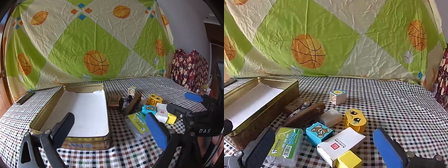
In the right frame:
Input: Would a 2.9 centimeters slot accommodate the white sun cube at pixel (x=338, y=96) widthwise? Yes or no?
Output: No.
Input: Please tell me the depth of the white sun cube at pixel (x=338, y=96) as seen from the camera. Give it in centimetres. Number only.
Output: 33.6
